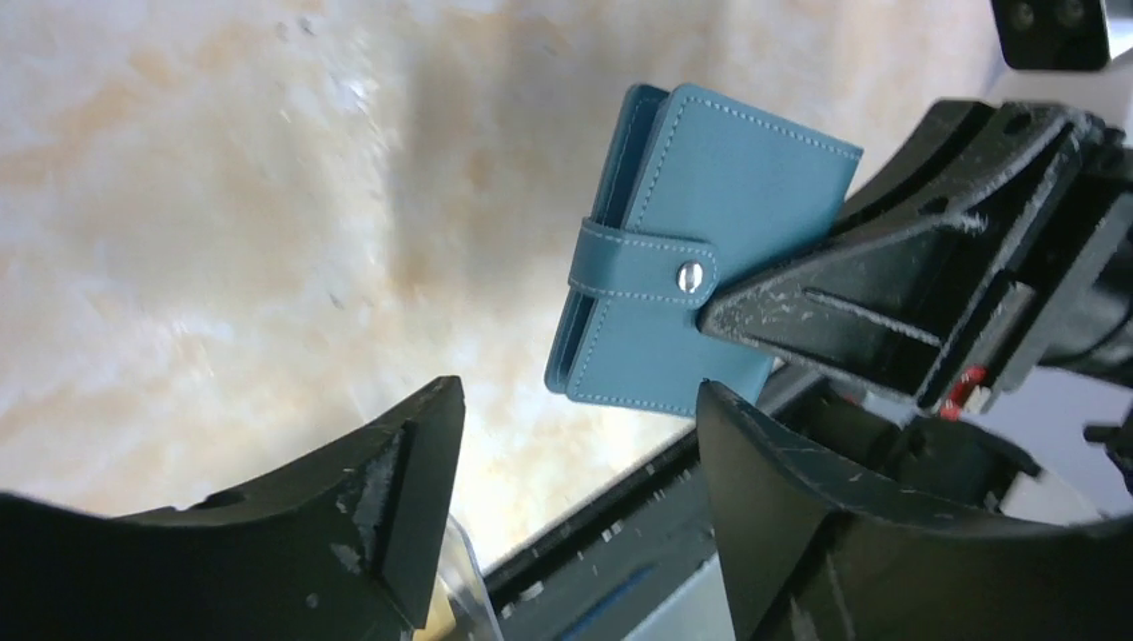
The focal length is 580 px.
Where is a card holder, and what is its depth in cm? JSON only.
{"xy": [726, 180], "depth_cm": 17.3}
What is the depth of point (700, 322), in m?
0.191
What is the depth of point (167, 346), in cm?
17.7
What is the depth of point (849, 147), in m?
0.180
